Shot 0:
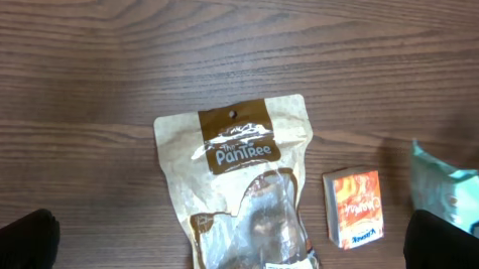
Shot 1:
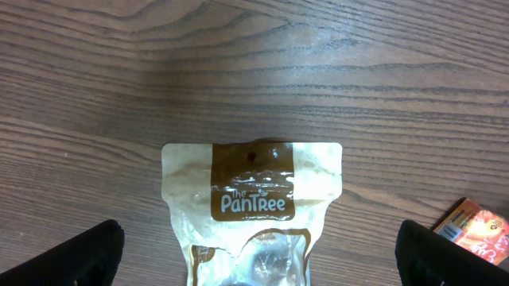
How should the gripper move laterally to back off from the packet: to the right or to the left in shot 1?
Left
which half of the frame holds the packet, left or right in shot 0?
Right
